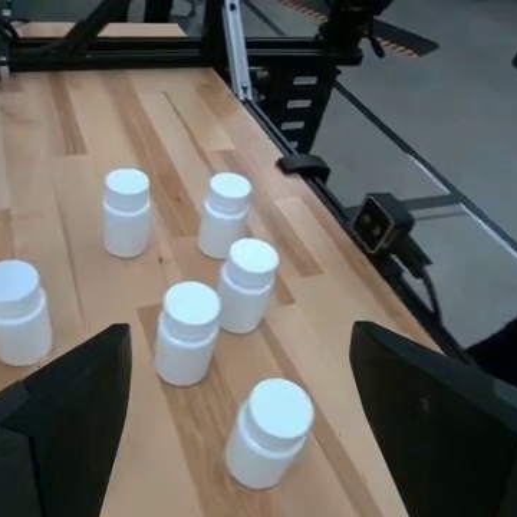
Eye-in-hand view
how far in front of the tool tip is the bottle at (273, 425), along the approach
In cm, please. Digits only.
10.4
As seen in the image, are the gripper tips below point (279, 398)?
no
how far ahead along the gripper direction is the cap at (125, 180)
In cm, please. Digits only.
28.3
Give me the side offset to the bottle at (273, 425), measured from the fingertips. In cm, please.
right 2.6
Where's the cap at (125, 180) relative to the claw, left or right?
left
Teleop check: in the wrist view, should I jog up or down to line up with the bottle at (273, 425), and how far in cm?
down 10.8
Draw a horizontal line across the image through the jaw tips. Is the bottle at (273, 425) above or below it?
below
